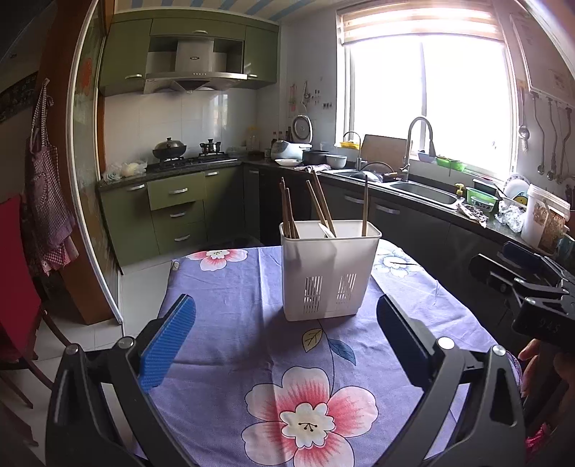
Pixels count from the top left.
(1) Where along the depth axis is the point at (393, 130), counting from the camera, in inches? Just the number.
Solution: 55
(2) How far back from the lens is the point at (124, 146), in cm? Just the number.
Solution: 157
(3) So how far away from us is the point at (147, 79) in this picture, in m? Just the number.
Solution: 1.15
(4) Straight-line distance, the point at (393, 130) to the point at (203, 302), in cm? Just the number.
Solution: 168
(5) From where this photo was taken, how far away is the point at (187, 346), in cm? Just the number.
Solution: 29
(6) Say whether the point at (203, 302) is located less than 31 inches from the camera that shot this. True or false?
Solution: True
